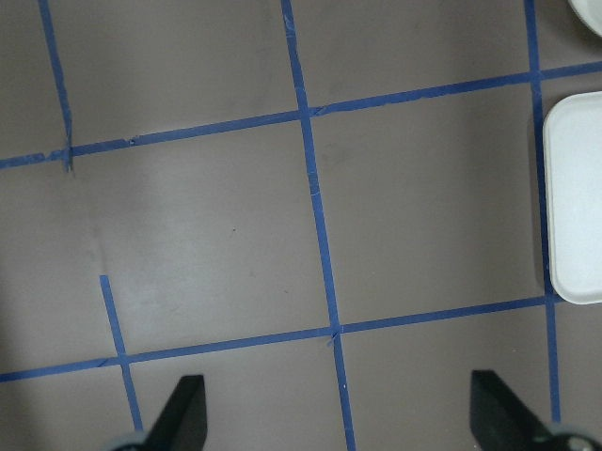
1. Report the depth value at the spot at [138, 178]. [cm] Round it.
about 47 centimetres
2. What's the distance from my viewpoint to the spot at [440, 153] in cm? Round it.
about 46 centimetres
3. Say the depth of the spot at [261, 434]. [cm] Round it.
about 51 centimetres
4. Measure how far the spot at [382, 345] and the spot at [261, 434] are from each other. [cm] Round it.
about 18 centimetres
